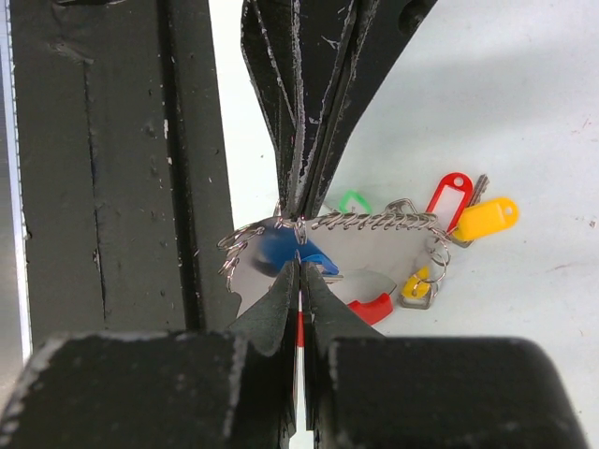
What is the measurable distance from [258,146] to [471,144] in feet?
0.50

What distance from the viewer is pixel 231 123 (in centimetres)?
27.3

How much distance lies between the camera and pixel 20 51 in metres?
0.29

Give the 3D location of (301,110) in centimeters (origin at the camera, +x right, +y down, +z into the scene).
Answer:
(-0.1, -3.7, 11.6)

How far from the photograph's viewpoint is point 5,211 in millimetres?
281

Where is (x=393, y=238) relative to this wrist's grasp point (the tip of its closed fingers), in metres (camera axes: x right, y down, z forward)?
(0.053, -0.010, 0.062)

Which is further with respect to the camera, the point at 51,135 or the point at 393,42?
the point at 51,135

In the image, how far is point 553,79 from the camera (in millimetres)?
256

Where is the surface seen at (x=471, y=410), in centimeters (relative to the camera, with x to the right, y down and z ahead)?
(1.4, 1.5, 3.0)

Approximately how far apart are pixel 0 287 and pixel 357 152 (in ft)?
0.95

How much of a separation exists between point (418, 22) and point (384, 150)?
159 millimetres

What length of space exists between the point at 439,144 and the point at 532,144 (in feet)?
0.21

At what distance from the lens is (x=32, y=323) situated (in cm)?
27.1

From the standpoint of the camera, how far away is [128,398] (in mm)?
31

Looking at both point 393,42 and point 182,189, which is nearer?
point 393,42

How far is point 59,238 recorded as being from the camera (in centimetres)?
27.3

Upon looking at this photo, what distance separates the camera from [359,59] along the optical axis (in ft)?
0.36

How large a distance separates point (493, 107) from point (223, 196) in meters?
0.21

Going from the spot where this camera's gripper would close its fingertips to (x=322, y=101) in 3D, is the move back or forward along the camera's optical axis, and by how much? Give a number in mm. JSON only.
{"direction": "back", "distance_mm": 34}

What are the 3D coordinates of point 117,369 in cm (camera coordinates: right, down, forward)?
(-1.7, 1.3, 3.2)

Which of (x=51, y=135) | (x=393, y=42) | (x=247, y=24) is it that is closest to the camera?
(x=393, y=42)

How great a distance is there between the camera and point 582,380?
0.794 ft

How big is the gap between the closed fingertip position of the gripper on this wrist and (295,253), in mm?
13

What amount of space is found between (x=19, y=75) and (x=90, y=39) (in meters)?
0.06

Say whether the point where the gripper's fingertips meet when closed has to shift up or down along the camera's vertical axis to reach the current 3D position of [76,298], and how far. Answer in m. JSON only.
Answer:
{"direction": "down", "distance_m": 0.036}

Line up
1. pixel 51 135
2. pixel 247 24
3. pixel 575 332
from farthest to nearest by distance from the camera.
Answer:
1. pixel 51 135
2. pixel 575 332
3. pixel 247 24

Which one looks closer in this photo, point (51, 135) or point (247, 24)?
point (247, 24)
